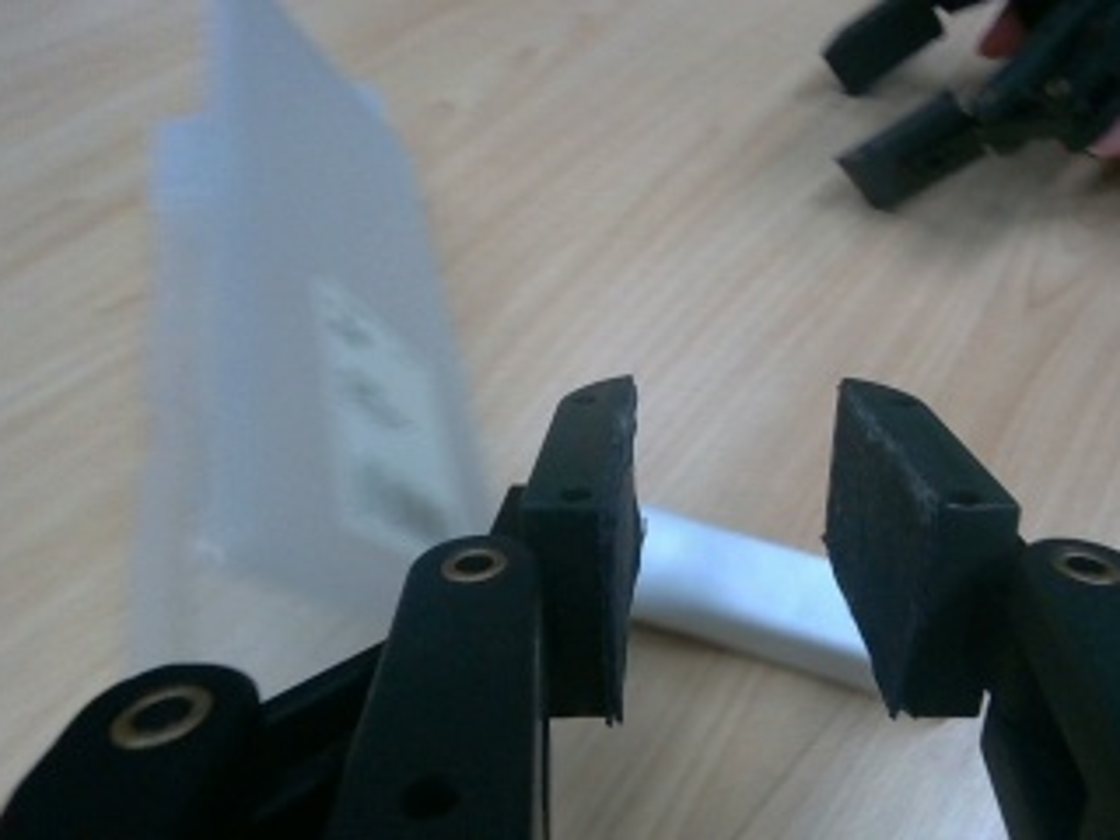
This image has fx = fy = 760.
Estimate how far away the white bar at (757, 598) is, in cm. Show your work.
Physical size ≈ 2.5 cm
Endpoints: (740, 654), (775, 544)
Apparent size = √((775 − 740)² + (654 − 544)²) = 115 px
Depth = focal length × physical size ÷ apparent size = 760 × 2.5 ÷ 115 = 16.5 cm
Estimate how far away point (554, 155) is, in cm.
27.1
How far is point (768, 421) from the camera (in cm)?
20.2
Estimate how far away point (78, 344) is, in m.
0.217
